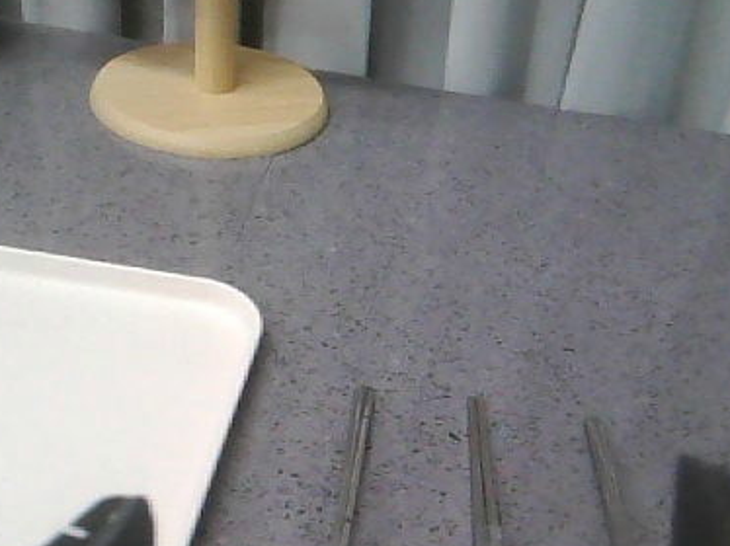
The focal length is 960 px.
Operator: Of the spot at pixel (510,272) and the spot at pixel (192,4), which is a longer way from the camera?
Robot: The spot at pixel (192,4).
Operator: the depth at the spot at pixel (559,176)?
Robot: About 60.5cm.
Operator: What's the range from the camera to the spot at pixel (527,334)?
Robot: About 46.9cm.
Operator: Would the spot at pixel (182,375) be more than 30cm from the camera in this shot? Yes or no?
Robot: Yes.
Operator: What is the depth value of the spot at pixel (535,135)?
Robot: About 64.8cm.
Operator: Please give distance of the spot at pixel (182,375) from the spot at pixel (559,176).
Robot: About 29.5cm.
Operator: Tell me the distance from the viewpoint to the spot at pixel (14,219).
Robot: About 50.0cm.
